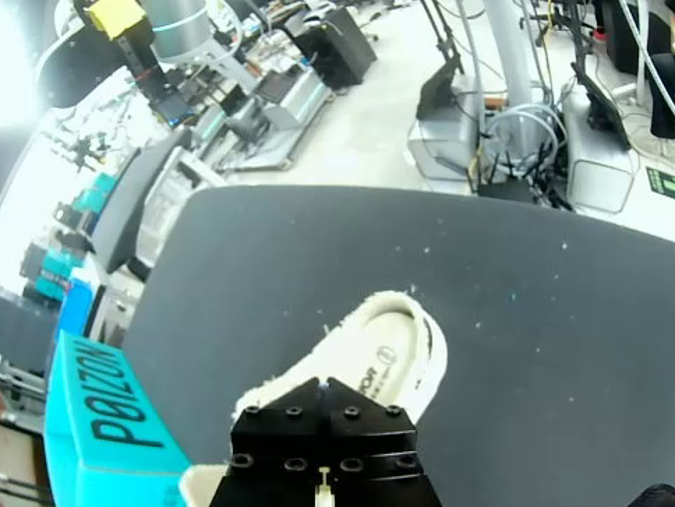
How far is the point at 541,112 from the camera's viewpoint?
70.7 cm

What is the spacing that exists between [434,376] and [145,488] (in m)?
0.337

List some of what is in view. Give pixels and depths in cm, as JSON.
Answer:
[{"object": "shoe", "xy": [387, 354], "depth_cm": 19.8}]

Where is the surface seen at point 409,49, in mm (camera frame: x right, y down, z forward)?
(585, -1625, 1887)

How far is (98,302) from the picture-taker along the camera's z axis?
0.943 m

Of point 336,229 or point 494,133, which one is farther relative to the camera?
point 494,133

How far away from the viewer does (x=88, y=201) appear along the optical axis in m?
1.844

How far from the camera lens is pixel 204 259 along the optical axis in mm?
448

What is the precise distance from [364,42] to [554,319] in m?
2.389

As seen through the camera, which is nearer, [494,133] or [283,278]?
[283,278]

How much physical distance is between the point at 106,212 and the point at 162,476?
194.0 centimetres

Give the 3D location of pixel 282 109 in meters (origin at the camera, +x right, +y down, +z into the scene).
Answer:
(-0.342, -0.935, 1.727)

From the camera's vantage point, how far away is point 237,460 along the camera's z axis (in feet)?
0.199

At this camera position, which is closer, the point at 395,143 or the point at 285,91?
the point at 395,143

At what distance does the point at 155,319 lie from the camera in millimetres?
460

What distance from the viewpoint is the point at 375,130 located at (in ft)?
5.146

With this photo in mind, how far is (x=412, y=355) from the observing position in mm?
186

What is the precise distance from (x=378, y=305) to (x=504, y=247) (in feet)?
0.392
